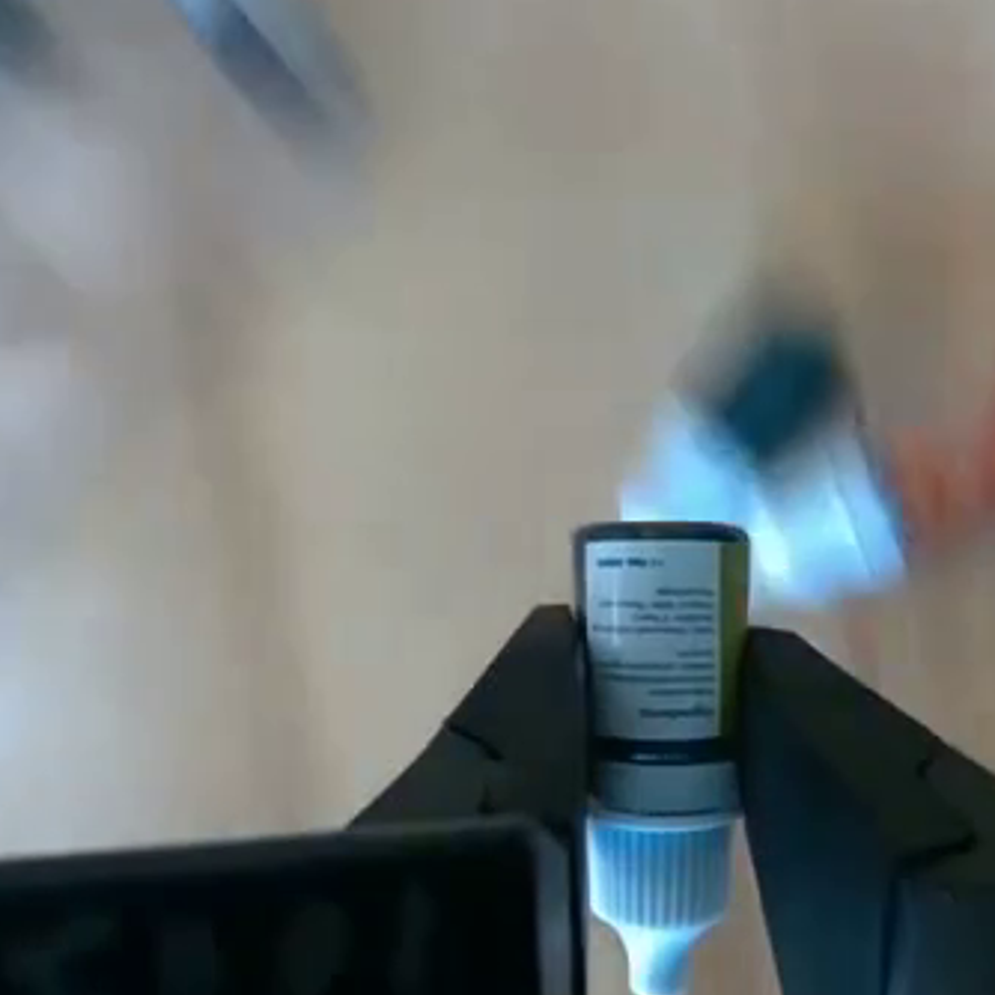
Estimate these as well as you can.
<question>side-to-side offset of the bottle seen at x=662, y=665 from fingertips
Roughly is fine.</question>
<answer>Left by 4 mm.</answer>
